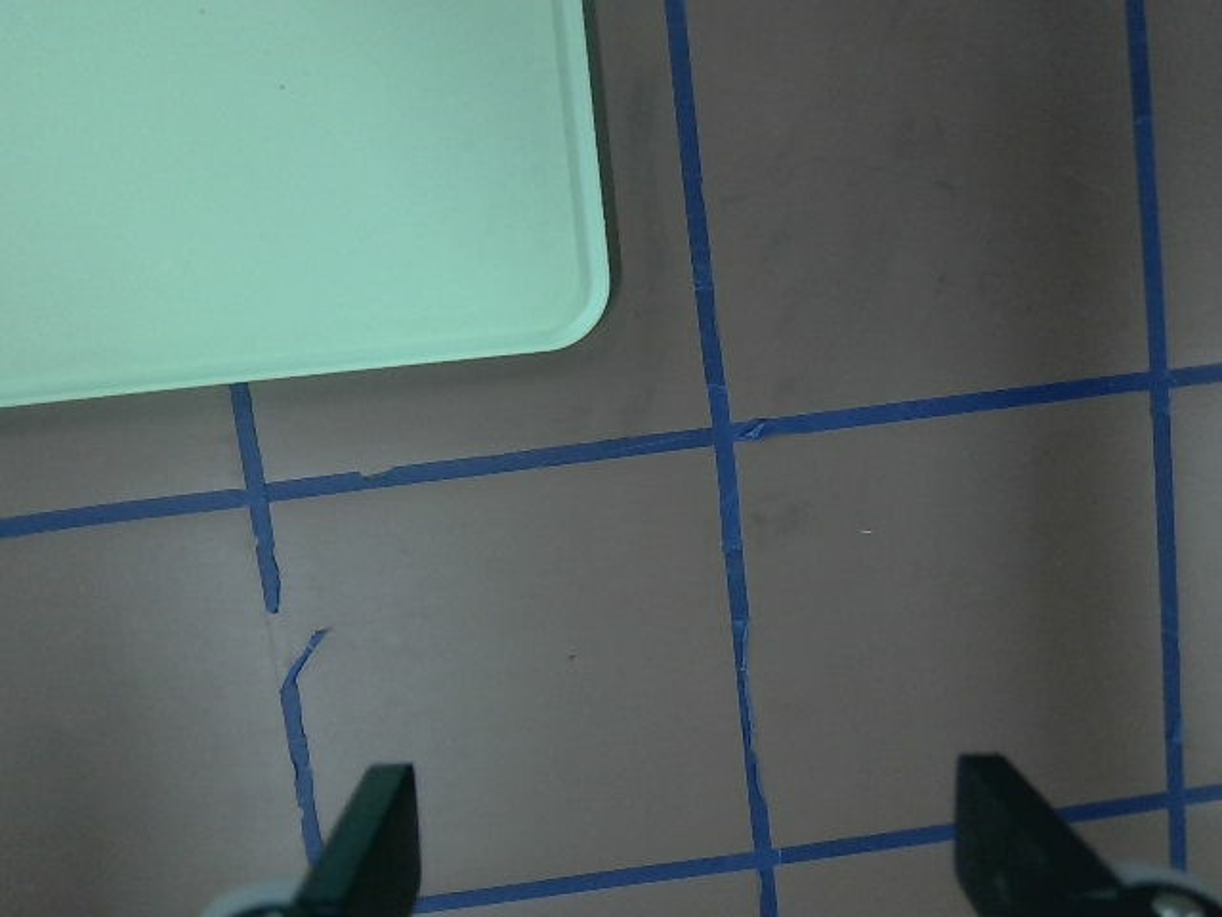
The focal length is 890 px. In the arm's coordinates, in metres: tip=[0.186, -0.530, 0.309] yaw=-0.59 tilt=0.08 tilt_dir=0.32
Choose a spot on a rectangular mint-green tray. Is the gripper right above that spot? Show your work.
Rectangular mint-green tray: at (264, 190)
Where the gripper would land: (616, 544)
Error right in the image ≈ -0.172 m
Error up in the image ≈ 0.183 m
Image right, in the arm's axes = (cos(yaw), sin(yaw)) = (cos(-0.59), sin(-0.59)) = (0.831, -0.556)
Image up, in the arm's axes = (-sin(yaw), cos(yaw)) = (0.556, 0.831)
Move = error right × image right + error up × image up = -0.172 × (0.831, -0.556) + 0.183 × (0.556, 0.831) = (-0.041, 0.248) m
Goal = tip + move = (0.186, -0.530) + (-0.041, 0.248) = (0.145, -0.282) m
Distance to move = √((-0.041)² + 0.248²) = 0.251 m
Lined up (within 0.02 m)? 0.251 ≥ 0.02, so no
